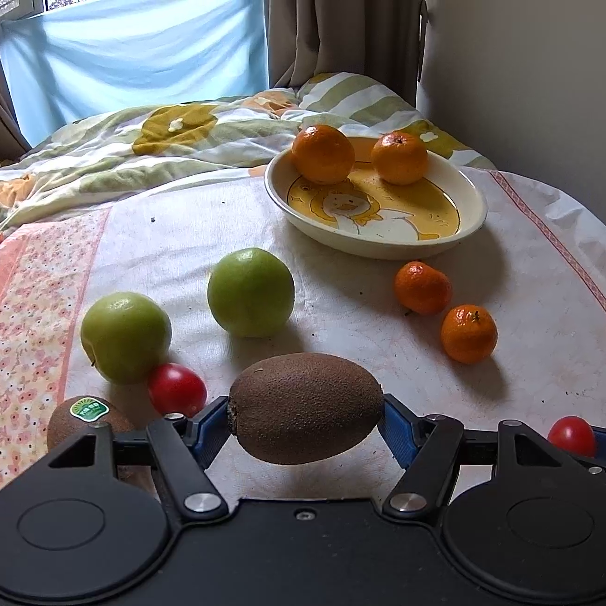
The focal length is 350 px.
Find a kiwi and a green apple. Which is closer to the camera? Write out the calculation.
Kiwi: pixel (296, 409), depth ≈ 12.4 cm
Green apple: pixel (125, 331), depth ≈ 17.0 cm
Depths: 12.4 < 17.0
Closer: kiwi
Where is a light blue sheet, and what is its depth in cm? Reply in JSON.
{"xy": [99, 68], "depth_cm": 96.1}
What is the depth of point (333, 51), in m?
0.94
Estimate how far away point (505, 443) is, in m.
0.08
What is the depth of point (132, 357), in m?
0.17
